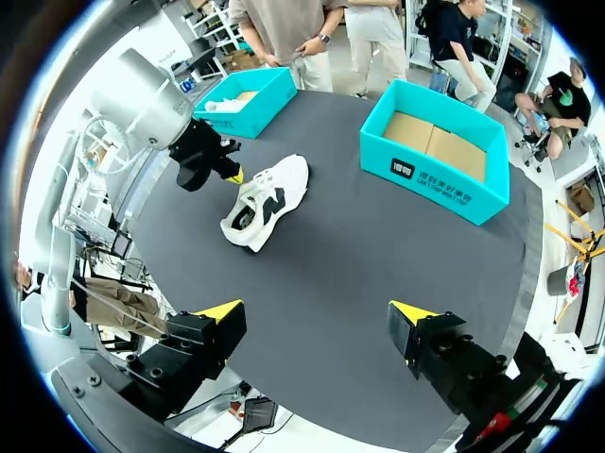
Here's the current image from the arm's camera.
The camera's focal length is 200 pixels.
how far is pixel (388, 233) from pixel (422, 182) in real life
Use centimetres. Approx. 15.0 cm
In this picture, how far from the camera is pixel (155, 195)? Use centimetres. Approx. 70.3 cm
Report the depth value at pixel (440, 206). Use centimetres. Approx. 43.9 cm
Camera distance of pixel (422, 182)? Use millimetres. Approx. 414 mm
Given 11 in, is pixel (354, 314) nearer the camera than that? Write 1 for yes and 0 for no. 0
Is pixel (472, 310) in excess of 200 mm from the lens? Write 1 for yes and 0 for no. 1
